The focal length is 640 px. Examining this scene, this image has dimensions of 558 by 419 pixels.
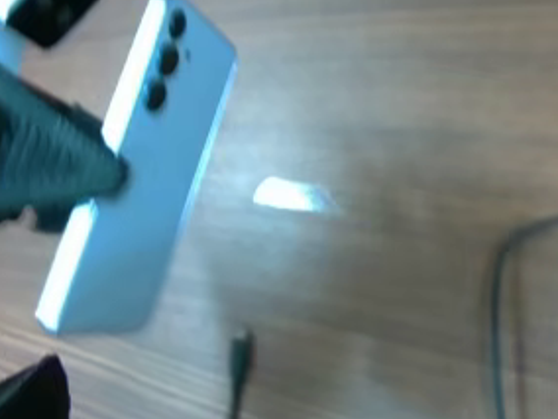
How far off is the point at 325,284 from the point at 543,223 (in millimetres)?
144

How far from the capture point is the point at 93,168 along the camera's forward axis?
0.253 metres

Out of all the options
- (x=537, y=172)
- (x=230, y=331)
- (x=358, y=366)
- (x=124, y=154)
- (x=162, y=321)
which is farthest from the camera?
(x=162, y=321)

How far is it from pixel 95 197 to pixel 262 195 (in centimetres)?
22.0

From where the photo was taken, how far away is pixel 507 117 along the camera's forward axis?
1.256ft

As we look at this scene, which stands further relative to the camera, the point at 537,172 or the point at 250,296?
the point at 250,296

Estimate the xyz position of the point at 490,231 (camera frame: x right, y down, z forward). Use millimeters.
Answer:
(126, 13, 368)

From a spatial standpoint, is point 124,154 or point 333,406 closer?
point 124,154

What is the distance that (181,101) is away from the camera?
27.5cm

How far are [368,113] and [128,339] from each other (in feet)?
0.786

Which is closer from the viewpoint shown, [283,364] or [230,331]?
[283,364]

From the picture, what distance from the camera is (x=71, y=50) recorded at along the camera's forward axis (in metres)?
0.651

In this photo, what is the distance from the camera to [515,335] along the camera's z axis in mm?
343

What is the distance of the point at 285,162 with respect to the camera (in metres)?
0.465

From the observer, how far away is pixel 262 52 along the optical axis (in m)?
0.514

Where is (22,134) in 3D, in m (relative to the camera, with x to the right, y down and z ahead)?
(-0.094, -0.028, 0.252)

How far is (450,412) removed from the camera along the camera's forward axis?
0.351 m

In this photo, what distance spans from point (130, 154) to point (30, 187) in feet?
0.123

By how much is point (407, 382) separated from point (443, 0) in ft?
0.856

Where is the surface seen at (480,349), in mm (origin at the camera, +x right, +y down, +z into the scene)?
(113, 79, 352)

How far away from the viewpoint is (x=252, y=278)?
0.450m

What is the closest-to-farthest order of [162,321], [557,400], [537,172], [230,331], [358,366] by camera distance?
[557,400]
[537,172]
[358,366]
[230,331]
[162,321]

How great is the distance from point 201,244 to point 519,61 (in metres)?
0.259
